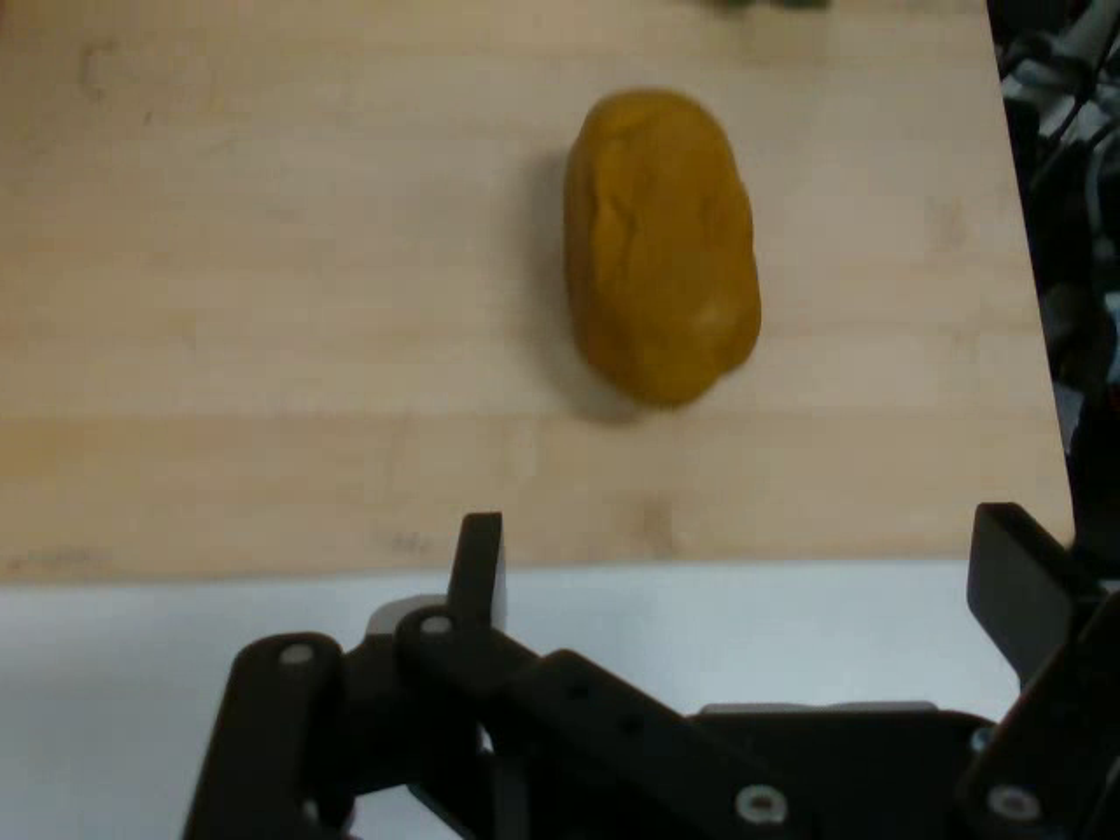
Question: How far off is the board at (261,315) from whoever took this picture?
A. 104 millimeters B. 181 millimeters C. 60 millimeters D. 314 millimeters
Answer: D. 314 millimeters

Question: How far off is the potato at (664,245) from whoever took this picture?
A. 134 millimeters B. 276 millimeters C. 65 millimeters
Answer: B. 276 millimeters

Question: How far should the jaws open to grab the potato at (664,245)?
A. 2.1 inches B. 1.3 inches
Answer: A. 2.1 inches

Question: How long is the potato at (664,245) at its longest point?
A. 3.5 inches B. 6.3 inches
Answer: A. 3.5 inches

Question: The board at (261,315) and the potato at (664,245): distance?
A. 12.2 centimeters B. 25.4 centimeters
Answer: A. 12.2 centimeters

